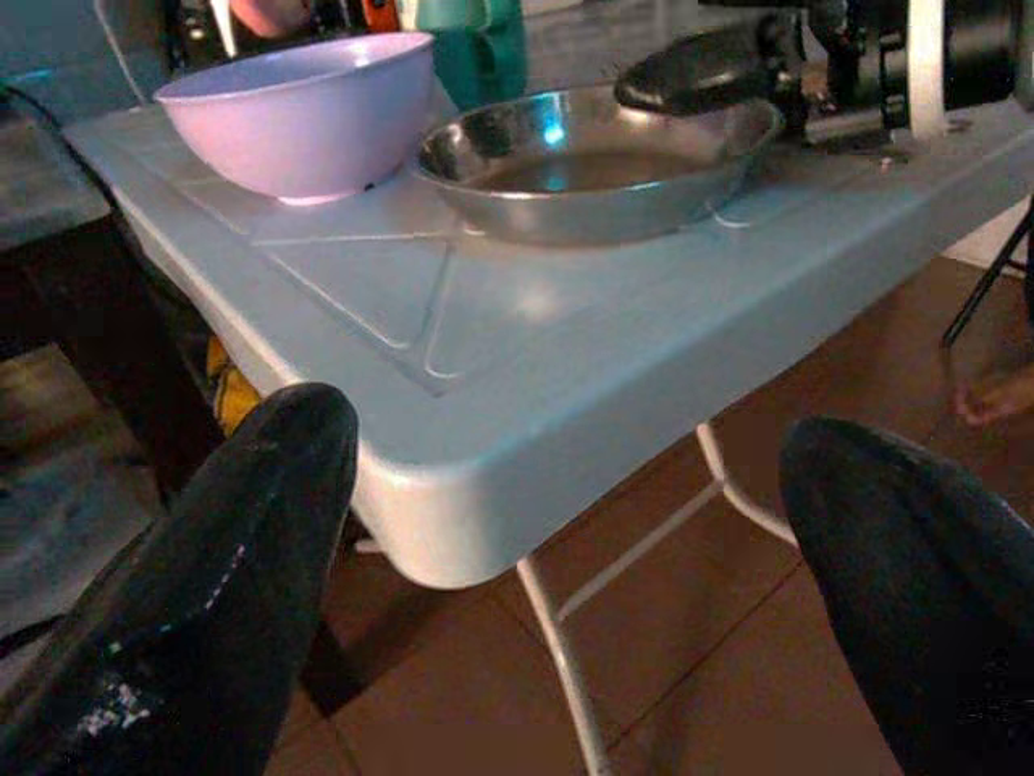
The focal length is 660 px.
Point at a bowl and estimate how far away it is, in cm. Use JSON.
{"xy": [307, 125], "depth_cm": 30.4}
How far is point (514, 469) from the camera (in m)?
0.178
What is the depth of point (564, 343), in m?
0.208
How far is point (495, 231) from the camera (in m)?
0.276
